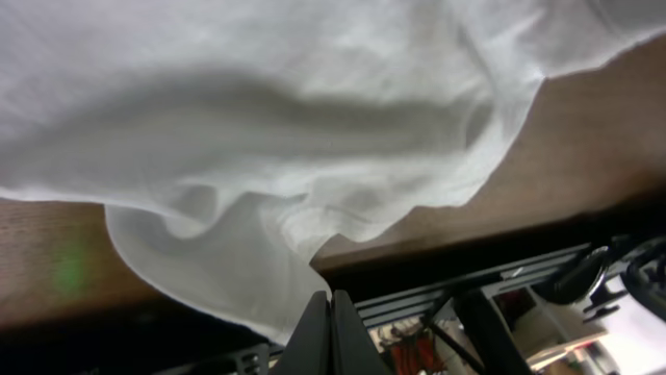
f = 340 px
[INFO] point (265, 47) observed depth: 9 cm.
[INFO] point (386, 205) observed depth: 14 cm.
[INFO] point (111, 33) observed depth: 8 cm.
